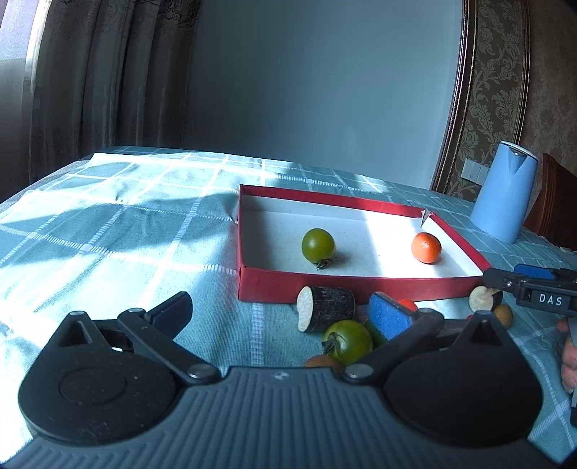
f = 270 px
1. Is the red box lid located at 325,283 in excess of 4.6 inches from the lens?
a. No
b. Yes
b.
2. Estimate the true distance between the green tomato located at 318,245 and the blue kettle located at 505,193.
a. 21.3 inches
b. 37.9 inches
a.
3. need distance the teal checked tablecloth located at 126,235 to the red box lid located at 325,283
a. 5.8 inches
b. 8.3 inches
b.
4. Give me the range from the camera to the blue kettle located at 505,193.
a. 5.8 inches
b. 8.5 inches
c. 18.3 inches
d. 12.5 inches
c.
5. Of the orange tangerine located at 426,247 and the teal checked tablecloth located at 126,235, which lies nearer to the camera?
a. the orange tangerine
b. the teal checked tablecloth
b.
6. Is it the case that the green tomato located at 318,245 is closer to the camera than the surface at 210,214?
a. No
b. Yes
b.
